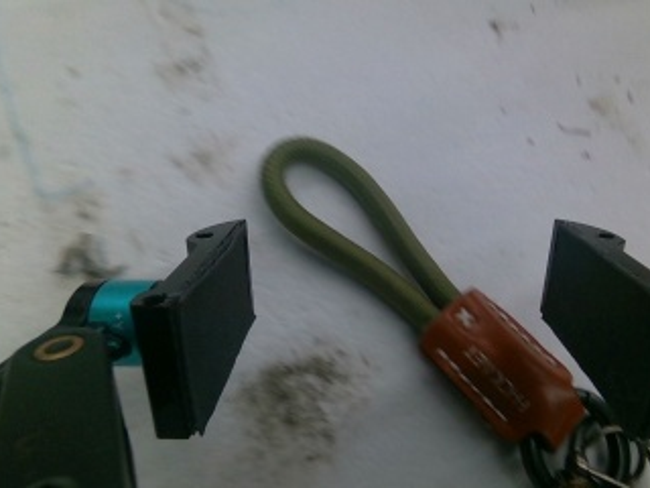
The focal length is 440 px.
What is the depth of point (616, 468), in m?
0.10
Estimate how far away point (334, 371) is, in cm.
10.9
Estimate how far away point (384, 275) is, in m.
0.12
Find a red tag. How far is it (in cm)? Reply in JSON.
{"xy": [498, 364], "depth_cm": 10.2}
